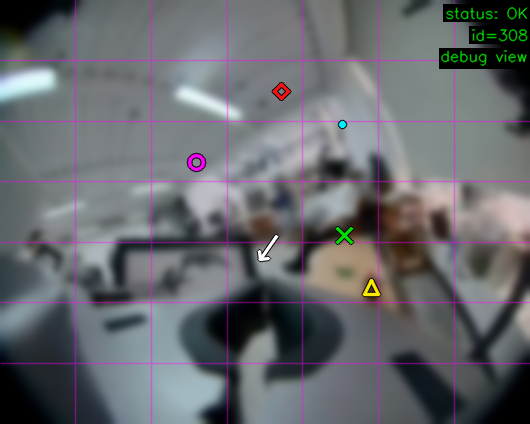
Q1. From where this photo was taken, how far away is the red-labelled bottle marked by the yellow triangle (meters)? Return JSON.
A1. {"answer_m": 0.47}

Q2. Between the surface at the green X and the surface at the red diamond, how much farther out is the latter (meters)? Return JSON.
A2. {"answer_m": 0.88}

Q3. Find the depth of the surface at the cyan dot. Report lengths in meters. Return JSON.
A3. {"answer_m": 3.00}

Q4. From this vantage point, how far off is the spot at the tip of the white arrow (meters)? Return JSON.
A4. {"answer_m": 2.67}

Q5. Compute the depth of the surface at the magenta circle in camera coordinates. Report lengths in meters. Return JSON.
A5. {"answer_m": 3.78}

